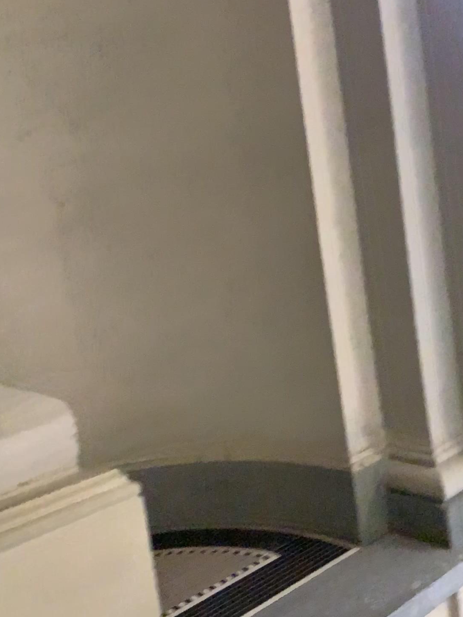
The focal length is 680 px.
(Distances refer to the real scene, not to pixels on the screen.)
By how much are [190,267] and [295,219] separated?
432mm

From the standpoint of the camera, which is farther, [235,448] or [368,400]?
[235,448]

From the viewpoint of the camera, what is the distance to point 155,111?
231cm

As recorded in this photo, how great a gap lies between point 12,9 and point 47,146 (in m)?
0.46

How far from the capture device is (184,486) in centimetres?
243

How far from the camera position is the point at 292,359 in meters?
2.22

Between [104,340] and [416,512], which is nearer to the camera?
[416,512]

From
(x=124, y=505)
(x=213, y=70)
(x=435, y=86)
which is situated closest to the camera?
(x=124, y=505)

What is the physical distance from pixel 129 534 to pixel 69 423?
0.29 metres

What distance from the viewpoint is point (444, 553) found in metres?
2.04

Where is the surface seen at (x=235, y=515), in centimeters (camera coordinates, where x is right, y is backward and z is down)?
(1, -237, 72)

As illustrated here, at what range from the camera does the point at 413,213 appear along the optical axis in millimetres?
2074

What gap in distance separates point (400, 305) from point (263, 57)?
875 millimetres

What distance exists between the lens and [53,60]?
232cm

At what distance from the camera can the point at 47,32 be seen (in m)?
2.31

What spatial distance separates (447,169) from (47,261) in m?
1.37

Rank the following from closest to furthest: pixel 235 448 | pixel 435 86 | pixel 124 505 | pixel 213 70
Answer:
pixel 124 505 < pixel 435 86 < pixel 213 70 < pixel 235 448

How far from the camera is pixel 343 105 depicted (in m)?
2.13

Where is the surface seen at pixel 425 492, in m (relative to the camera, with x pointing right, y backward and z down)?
(0.59, -2.07, 0.56)

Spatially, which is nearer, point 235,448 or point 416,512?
point 416,512

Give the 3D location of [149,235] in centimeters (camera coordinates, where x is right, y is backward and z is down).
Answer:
(-29, -237, -25)

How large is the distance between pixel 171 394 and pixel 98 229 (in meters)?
0.64

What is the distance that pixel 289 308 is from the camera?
2.19m
